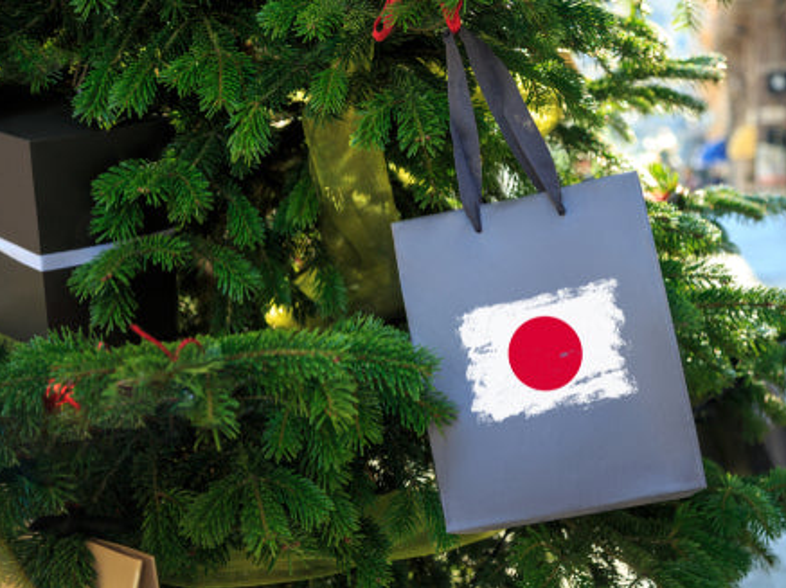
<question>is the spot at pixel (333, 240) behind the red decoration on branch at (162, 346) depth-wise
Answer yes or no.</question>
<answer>yes</answer>
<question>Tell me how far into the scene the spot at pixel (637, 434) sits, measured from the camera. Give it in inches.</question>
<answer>43.7 in</answer>
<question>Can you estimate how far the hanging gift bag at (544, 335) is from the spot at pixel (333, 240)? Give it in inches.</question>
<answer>12.1 in</answer>
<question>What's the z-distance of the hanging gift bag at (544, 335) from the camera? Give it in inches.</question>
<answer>43.6 in</answer>
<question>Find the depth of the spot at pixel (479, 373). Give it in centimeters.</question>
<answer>110.8 cm</answer>
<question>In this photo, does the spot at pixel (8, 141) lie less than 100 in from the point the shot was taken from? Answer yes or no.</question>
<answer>yes</answer>
